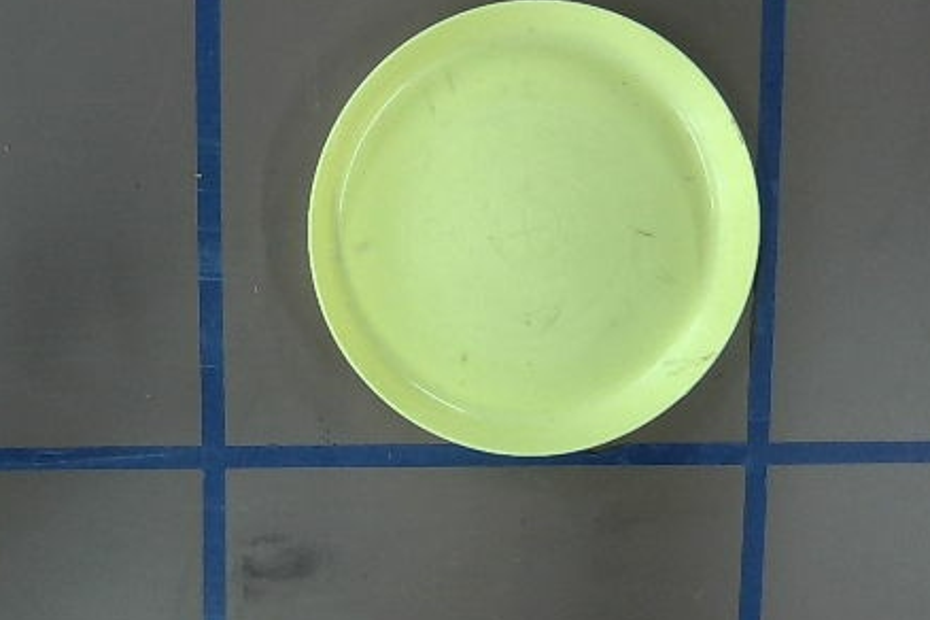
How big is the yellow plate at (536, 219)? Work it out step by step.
Actual span ~ 18.6 cm
Edges: (532, 1), (532, 453)
Span in the image = 453 - 1 = 452 px
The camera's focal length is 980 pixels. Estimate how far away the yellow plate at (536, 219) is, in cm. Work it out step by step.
Depth = focal length * actual span / span in the image = 980 * 18.6 / 452 = 40.3 cm
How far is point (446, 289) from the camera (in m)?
0.42
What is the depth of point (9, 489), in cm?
42.2
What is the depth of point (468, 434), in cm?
41.5
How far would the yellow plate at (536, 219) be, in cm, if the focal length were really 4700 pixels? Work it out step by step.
Depth = focal length * actual span / span in the image = 4700 * 18.6 / 452 = 193.4 cm
